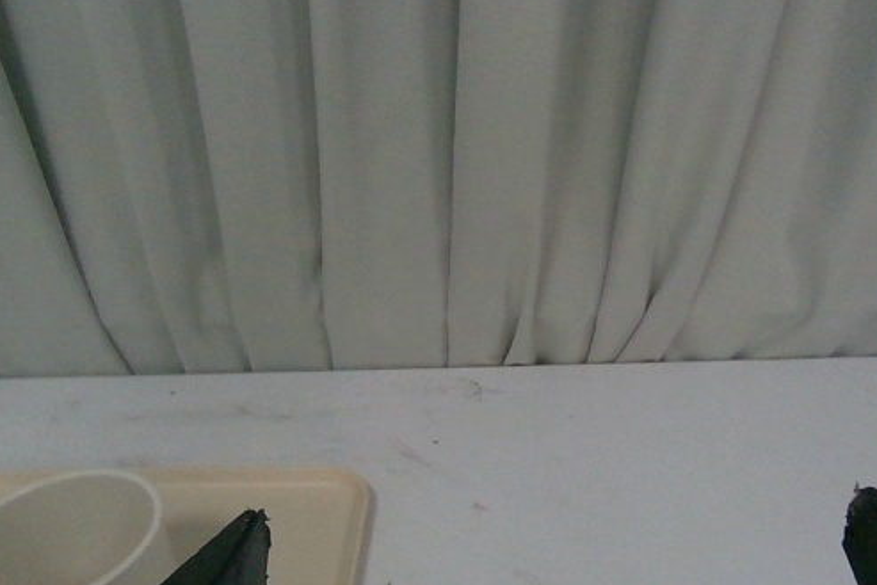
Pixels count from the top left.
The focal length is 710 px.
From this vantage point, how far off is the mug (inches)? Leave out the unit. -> 15
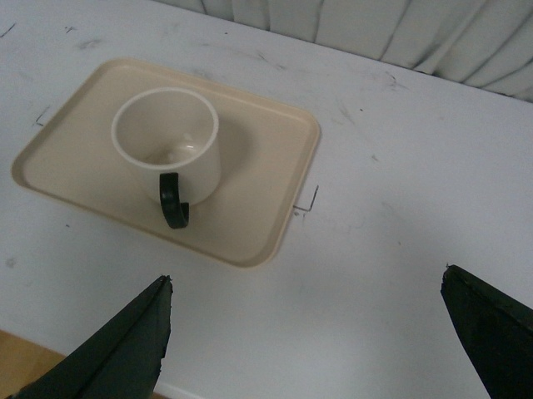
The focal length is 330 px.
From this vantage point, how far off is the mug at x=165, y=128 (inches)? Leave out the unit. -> 14
